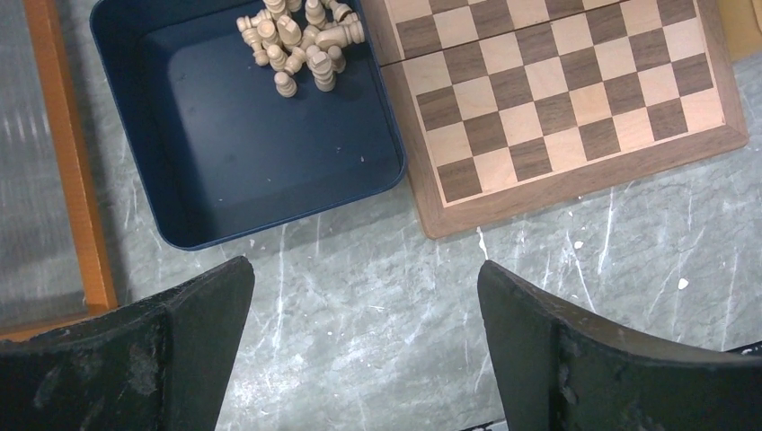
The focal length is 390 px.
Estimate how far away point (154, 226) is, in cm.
32.5
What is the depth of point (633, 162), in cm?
32.1
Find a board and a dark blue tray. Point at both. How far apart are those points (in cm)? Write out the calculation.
Board: pixel (572, 98), depth ≈ 31.6 cm
Dark blue tray: pixel (255, 159), depth ≈ 32.6 cm
Offset in the image plane ≈ 26.7 cm
Depth offset = 32.6 - 31.6 = 1.0 cm
Distance = sqrt(offset in the image plane^2 + depth offset^2) = sqrt(26.7^2 + 1.0^2) = 26.7 cm
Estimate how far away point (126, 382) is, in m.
0.076
